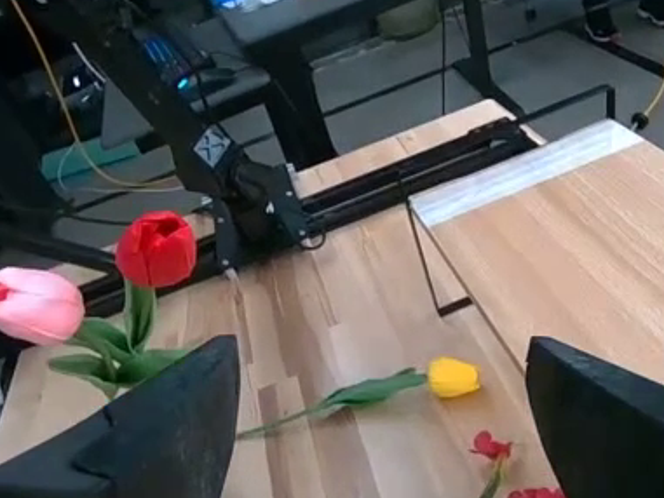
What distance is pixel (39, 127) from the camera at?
about 363 cm

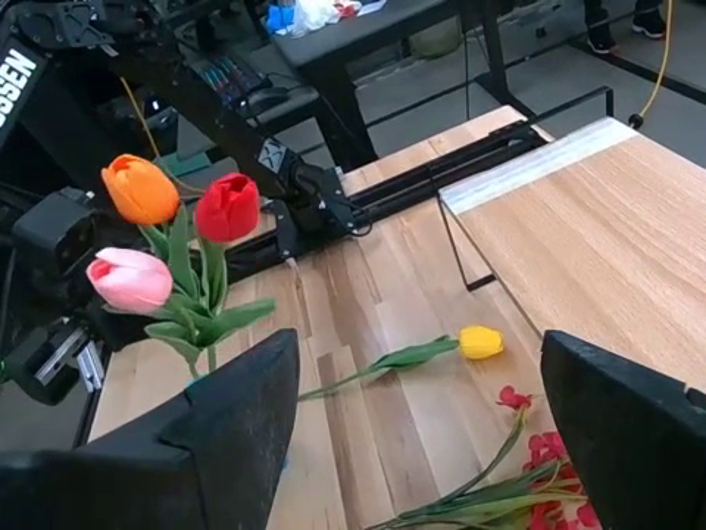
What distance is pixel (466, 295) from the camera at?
about 58 cm

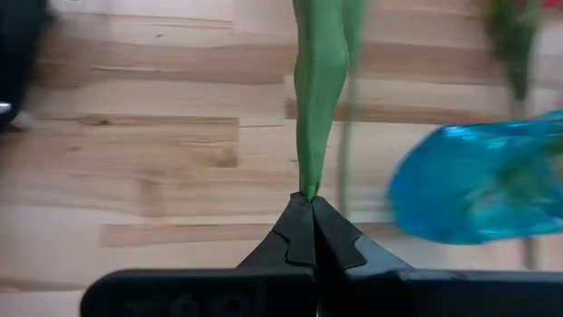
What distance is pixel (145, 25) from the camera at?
about 26 cm

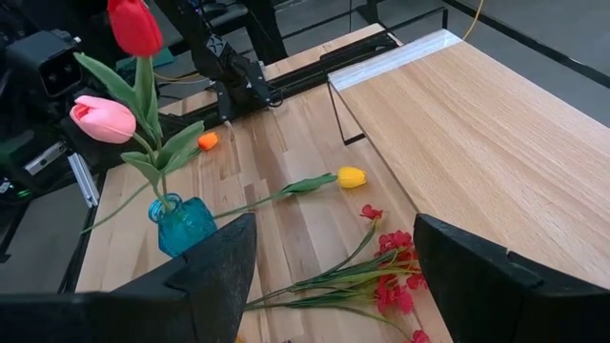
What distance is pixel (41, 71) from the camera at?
about 28 cm

